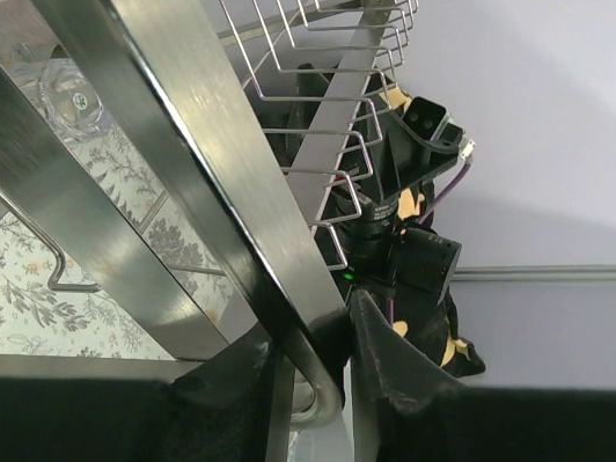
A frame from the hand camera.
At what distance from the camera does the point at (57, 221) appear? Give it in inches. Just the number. 4.5
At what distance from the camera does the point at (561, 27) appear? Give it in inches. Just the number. 23.3
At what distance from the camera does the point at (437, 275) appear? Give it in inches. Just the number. 16.2
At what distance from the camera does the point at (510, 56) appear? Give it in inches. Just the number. 25.3
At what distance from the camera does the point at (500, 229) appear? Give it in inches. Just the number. 37.4
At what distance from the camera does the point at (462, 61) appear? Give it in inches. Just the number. 26.4
